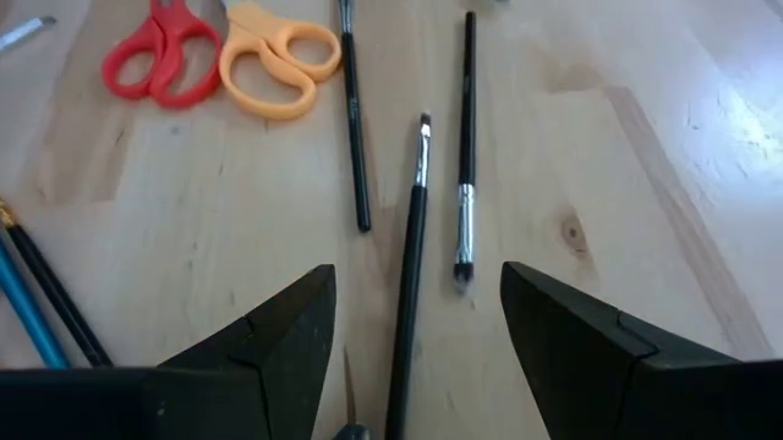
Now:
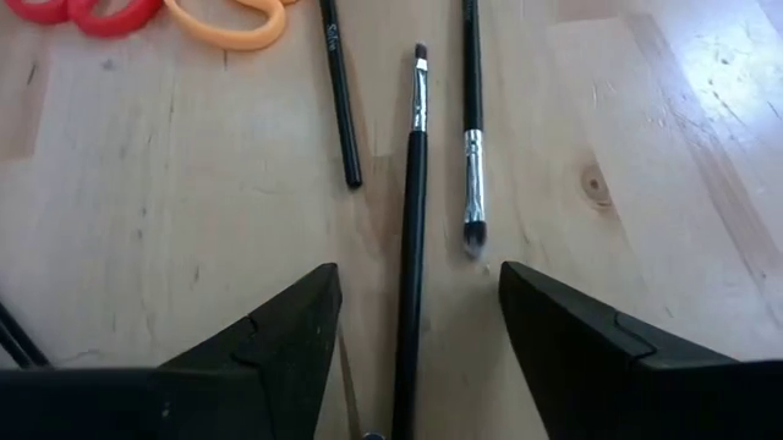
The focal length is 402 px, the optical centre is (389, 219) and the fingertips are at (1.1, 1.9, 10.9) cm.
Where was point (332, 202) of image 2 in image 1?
[345, 244]
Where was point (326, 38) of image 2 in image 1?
[348, 109]
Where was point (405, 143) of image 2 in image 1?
[408, 195]
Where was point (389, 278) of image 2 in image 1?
[390, 309]
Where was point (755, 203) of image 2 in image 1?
[722, 251]
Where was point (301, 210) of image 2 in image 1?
[320, 250]
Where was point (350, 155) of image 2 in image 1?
[362, 205]
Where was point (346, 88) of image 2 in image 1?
[362, 150]
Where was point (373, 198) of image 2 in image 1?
[380, 242]
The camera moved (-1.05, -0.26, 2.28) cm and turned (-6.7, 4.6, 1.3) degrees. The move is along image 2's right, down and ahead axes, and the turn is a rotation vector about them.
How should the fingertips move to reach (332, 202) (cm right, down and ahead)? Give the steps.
In image 1: (345, 244)
Lens distortion: small
Corrected for the turn = (345, 244) rotated by (6.7, -4.6, -1.3) degrees = (312, 198)
Parallax in x = 312 - 332 = -20 px
Pixels from centre = 312 - 389 = -77 px
Depth = (focal length * move right - pixels from centre * move ahead) / parallax = (402 * (-1.05) - (-77) * 2.28) / (-20) = (-422.1 - (-175.56)) / (-20) = -246.54 / (-20) = 12.3 cm
Right of the camera = (x - centre x) * depth / focal length = (332 - 389) * 12.3 / 402 = -1.7 cm
Down from the camera = (y - centre y) * depth / focal length = (202 - 219) * 12.3 / 402 = -0.5 cm
From the fingertips = (right, down, depth) - fingertips = (-1.7, -0.5, 12.3) - (1.1, 1.9, 10.9) = (-2.8, -2.4, 1.4) cm
Between the fingers? no
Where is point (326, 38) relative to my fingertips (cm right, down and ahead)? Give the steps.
In image 1: (348, 109)
Lens distortion: small
Corrected for the turn = (348, 109) rotated by (6.7, -4.6, -1.3) degrees = (309, 56)
Parallax in y = 56 - 38 = 18 px
Pixels from centre = 56 - 219 = -163 px
Depth = (focal length * move down - pixels from centre * move ahead) / parallax = (402 * (-0.26) - (-163) * 2.28) / 18 = (-104.52 - (-371.64)) / 18 = 267.12 / 18 = 14.8 cm
Right of the camera = (x - centre x) * depth / focal length = (326 - 389) * 14.8 / 402 = -2.3 cm
Down from the camera = (y - centre y) * depth / focal length = (38 - 219) * 14.8 / 402 = -6.7 cm
From the fingertips = (right, down, depth) - fingertips = (-2.3, -6.7, 14.8) - (1.1, 1.9, 10.9) = (-3.4, -8.6, 3.9) cm
Between the fingers? no
